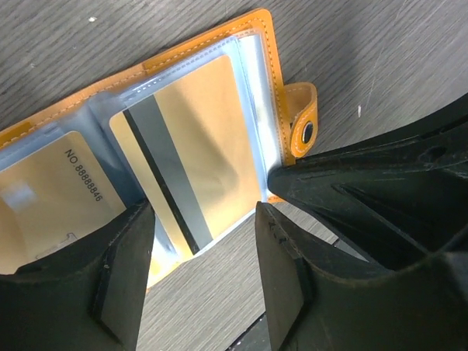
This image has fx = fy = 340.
the gold card near 48,199 sideways distance from gripper: Left by 5.5 centimetres
the gold card near 48,199 distance from viewpoint: 12.1 centimetres
